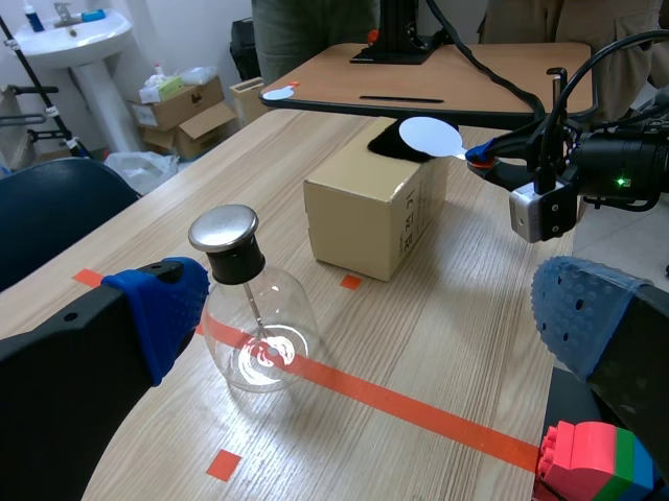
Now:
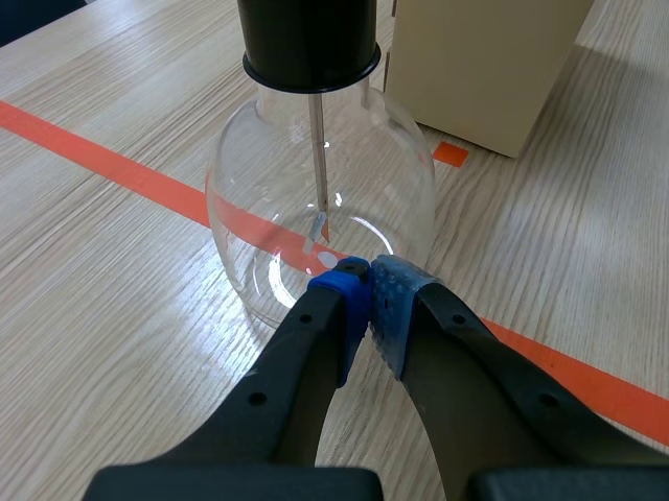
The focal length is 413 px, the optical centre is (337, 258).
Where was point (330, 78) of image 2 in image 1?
[243, 279]
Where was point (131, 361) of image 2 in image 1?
[165, 412]
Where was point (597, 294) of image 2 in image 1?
[420, 358]
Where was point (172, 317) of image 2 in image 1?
[188, 388]
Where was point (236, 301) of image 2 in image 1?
[222, 377]
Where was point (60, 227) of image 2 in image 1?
hidden
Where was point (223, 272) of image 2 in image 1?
[214, 363]
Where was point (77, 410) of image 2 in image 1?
[139, 438]
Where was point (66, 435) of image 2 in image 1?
[133, 450]
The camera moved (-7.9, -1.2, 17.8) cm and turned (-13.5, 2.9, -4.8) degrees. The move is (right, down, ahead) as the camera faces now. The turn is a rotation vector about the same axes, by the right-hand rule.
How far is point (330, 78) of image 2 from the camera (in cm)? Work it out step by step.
In image 1: (243, 279)
Lens distortion: small
Corrected for the turn = (243, 279) rotated by (13.5, -2.9, 4.8) degrees = (221, 171)
Parallax in x = 221 - 330 = -109 px
Pixels from centre = 221 - 337 = -116 px
Depth = (focal length × move right - pixels from centre × move ahead) / parallax = (413 × (-7.9) - (-116) × 17.8) / (-109) = (-3262.7 - (-2064.8)) / (-109) = -1197.9 / (-109) = 11.0 cm
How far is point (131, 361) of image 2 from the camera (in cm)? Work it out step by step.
In image 1: (165, 412)
Lens distortion: small
Corrected for the turn = (165, 412) rotated by (13.5, -2.9, 4.8) degrees = (142, 296)
Parallax in y = 296 - 361 = -65 px
Pixels from centre = 296 - 258 = 38 px
Depth = (focal length × move down - pixels from centre × move ahead) / parallax = (413 × (-1.2) - 38 × 17.8) / (-65) = (-495.6 - 676.4) / (-65) = -1172 / (-65) = 18.0 cm
